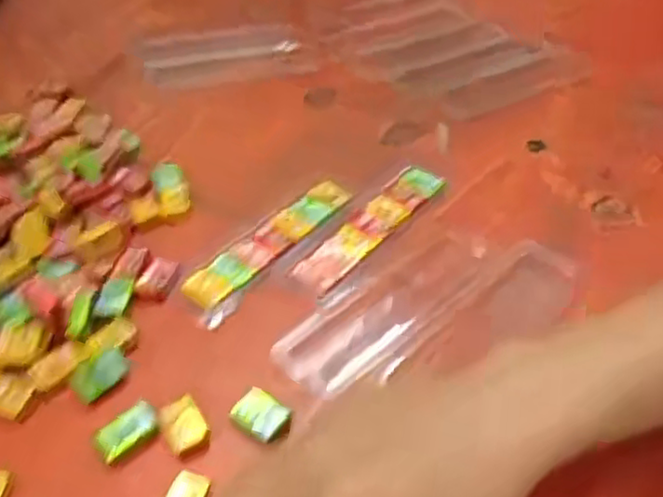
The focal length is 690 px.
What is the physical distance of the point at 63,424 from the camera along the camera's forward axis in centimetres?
33.2

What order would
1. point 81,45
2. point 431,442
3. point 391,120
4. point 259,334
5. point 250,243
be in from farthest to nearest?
1. point 81,45
2. point 391,120
3. point 250,243
4. point 259,334
5. point 431,442

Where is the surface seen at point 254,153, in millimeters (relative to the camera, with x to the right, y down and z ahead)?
(-58, -71, 514)

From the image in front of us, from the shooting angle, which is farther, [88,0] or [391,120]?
[88,0]

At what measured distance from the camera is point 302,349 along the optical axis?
35.5 centimetres

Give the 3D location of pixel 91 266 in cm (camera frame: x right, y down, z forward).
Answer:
(-13.8, 1.0, 39.6)

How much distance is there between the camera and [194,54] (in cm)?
56.6

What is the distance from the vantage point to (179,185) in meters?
0.445

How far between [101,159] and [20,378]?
164mm

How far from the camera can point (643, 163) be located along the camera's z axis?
458mm

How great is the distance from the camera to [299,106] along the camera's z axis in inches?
20.37

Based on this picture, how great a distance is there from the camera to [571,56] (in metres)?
0.538

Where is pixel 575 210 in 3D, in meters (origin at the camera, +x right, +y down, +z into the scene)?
(0.152, -0.024, 0.428)

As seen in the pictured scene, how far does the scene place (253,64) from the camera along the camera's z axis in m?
0.547

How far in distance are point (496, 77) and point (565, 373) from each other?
0.322m

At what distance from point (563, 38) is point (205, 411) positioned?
1.404 ft

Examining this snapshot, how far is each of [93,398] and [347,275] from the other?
0.489ft

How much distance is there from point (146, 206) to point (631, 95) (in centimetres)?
36.1

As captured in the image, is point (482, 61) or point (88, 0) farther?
point (88, 0)

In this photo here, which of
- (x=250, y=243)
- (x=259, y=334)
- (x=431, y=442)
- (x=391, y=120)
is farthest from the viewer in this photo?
(x=391, y=120)

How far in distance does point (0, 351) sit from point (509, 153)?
335 millimetres

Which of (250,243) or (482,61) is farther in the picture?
(482,61)

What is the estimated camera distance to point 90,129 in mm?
493
